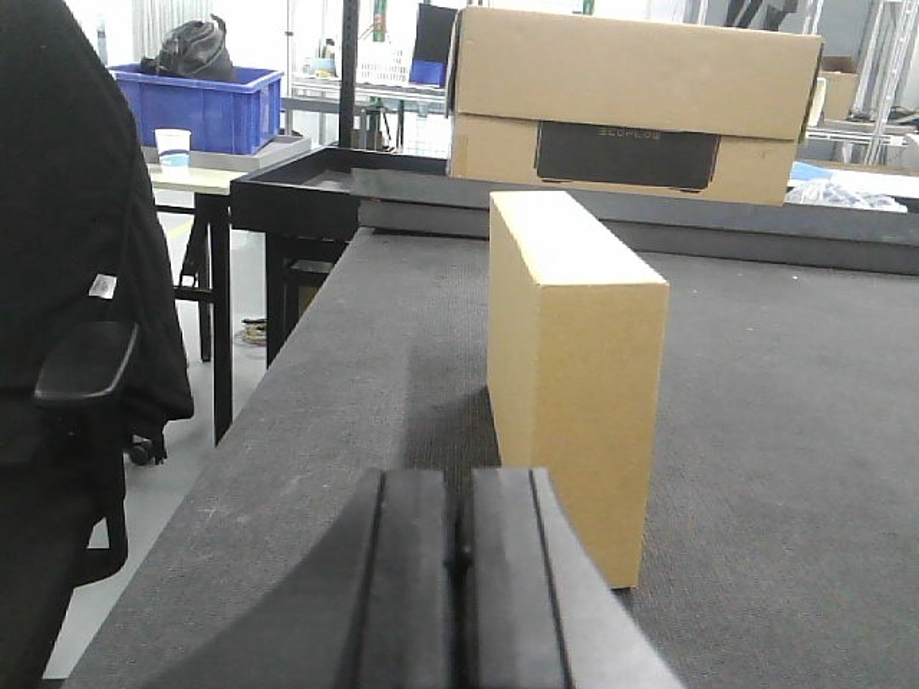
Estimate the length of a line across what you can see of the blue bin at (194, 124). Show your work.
Actual span: about 15.4 cm
Opposite edges: (194, 149), (196, 79)
Span in pixels = sqrt((196 - 194)^2 + (149 - 79)^2) = 70 px
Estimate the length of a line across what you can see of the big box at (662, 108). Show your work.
Actual span: about 48.0 cm
Opposite edges: (449, 90), (805, 121)
Span in pixels = sqrt((805 - 449)^2 + (121 - 90)^2) = 357 px
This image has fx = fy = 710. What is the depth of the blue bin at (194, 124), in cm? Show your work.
Depth = focal length * actual span / span in pixels = 710 * 15.4 / 70 = 156.2 cm
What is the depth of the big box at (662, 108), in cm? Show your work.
Depth = focal length * actual span / span in pixels = 710 * 48.0 / 357 = 95.5 cm
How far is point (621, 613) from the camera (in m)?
0.080
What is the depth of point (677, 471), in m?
0.443
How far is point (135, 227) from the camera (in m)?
1.013
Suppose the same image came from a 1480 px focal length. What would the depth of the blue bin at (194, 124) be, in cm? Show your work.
Depth = focal length * actual span / span in pixels = 1480 * 15.4 / 70 = 325.6 cm
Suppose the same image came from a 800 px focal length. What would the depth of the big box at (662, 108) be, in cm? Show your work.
Depth = focal length * actual span / span in pixels = 800 * 48.0 / 357 = 107.6 cm
